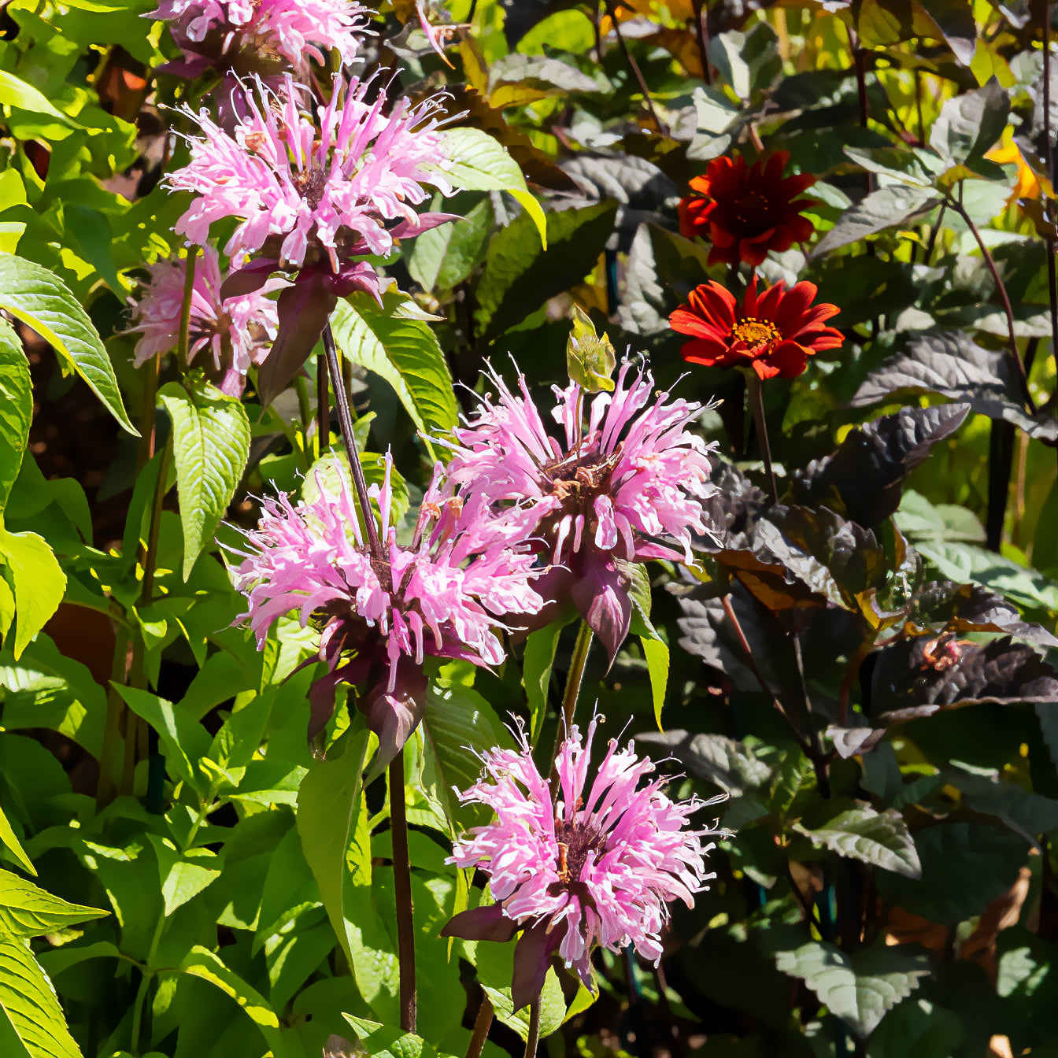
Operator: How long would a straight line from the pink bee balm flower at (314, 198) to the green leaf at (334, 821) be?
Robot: About 5.1 inches
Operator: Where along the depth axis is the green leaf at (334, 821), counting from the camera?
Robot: About 12.9 inches
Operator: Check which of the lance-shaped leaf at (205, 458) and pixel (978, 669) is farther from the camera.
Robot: Pixel (978, 669)
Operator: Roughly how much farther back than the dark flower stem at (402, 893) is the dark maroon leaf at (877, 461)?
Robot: About 5.2 inches
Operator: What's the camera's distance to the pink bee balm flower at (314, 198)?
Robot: About 13.7 inches
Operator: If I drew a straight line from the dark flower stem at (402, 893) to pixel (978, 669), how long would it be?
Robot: About 7.8 inches
